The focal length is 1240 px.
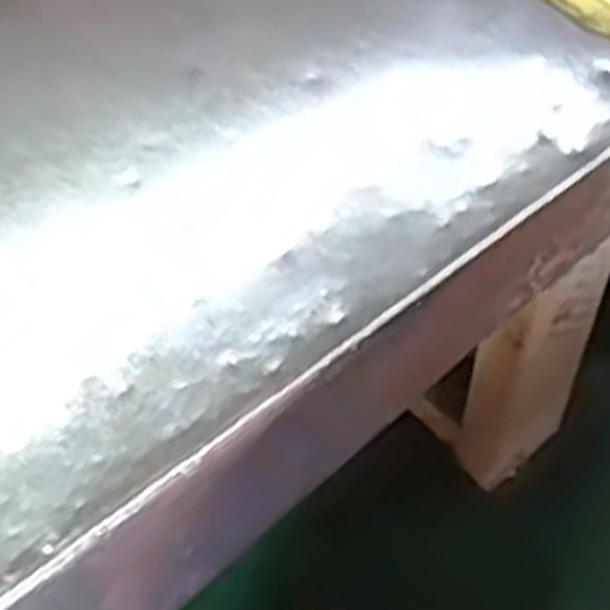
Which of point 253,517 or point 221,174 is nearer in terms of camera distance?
point 253,517

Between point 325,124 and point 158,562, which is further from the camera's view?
point 325,124

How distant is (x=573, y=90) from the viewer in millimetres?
478

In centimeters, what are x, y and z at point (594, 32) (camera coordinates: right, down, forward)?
(11.6, -10.9, 49.6)

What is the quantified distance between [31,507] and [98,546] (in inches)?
1.03

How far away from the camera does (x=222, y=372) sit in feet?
1.352

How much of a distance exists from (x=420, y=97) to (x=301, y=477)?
0.519ft

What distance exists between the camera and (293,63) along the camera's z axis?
0.484 meters

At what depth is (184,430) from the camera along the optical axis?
15.64 inches

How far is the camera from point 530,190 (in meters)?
0.448

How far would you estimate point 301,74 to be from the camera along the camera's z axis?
48.3 cm

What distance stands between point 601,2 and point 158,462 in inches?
10.40

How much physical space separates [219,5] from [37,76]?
0.077 meters

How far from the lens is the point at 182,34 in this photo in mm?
491

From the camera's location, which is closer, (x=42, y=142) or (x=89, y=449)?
(x=89, y=449)

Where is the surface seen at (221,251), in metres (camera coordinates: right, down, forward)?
(-0.029, -0.019, 0.442)

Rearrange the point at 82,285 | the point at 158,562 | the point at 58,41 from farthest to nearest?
the point at 58,41 > the point at 82,285 > the point at 158,562

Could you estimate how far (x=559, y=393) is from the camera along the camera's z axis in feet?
3.376

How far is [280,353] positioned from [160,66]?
0.136 metres

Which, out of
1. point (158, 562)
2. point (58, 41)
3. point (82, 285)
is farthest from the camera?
point (58, 41)

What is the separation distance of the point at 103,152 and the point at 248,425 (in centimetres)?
12.9

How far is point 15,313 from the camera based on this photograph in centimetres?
42.5

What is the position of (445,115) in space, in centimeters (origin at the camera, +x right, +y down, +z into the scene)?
(5.3, -7.2, 47.2)
